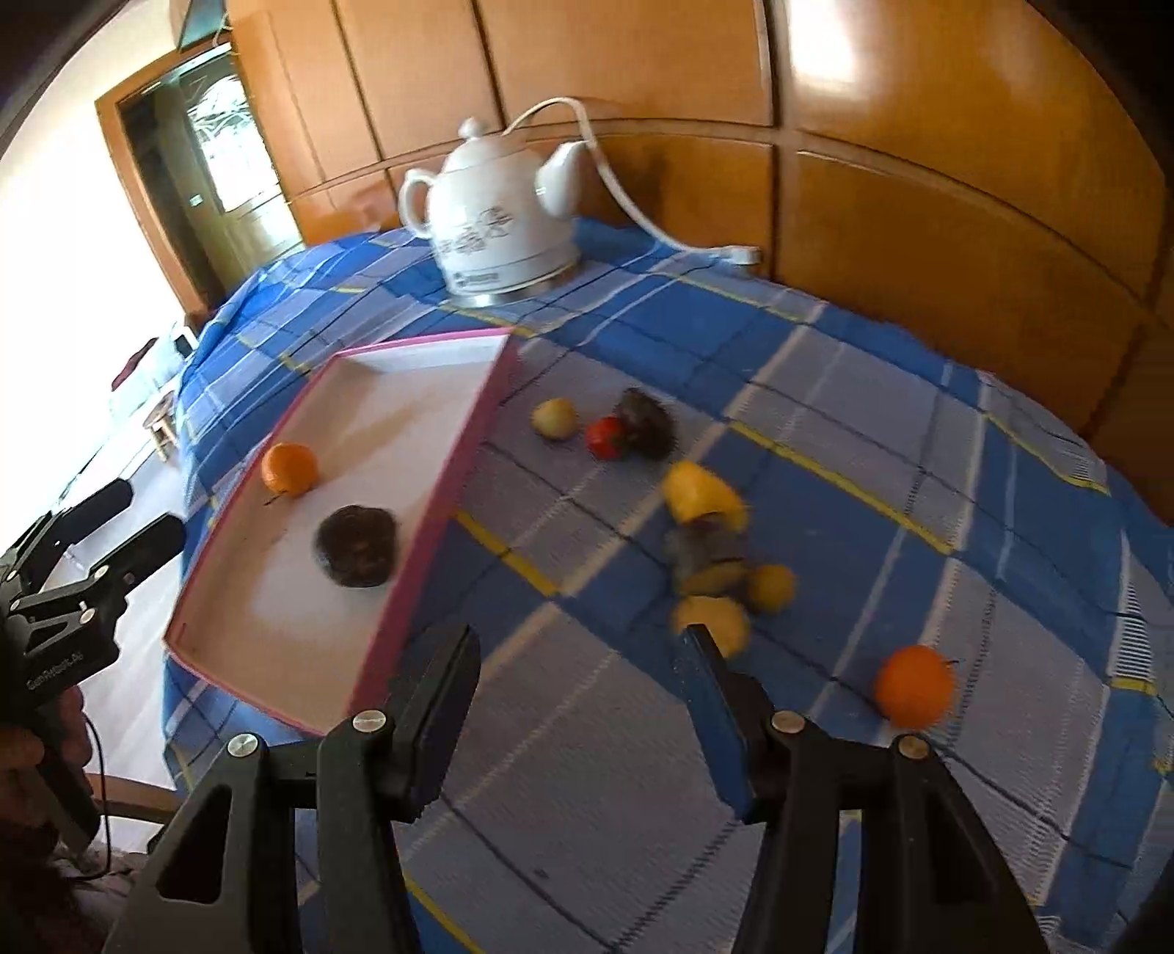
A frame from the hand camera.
### If something struck the dark wrinkled fruit at (358, 547) on its right as seen in the photo, would the dark wrinkled fruit at (358, 547) move toward the edge or the middle of the frame?
the edge

### To grab the pale round fruit at (555, 419) from the side while staying clear of the dark wrinkled fruit at (358, 547), approach from its left or right side, camera's view?
right

### To get the dark wrinkled fruit at (358, 547) sharp after focusing on the white ceramic kettle at (500, 221), would the focus have to move farther out?
no

